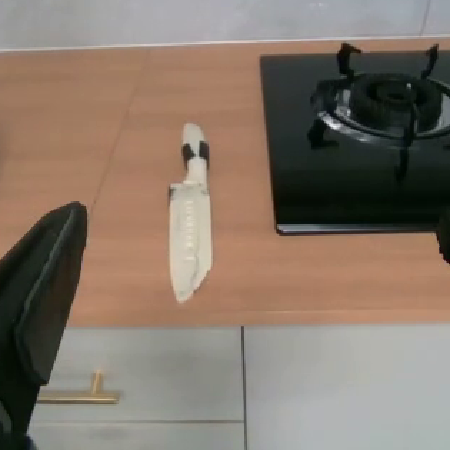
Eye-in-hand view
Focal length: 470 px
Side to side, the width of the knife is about 40 mm.
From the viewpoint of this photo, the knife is 436 mm away.
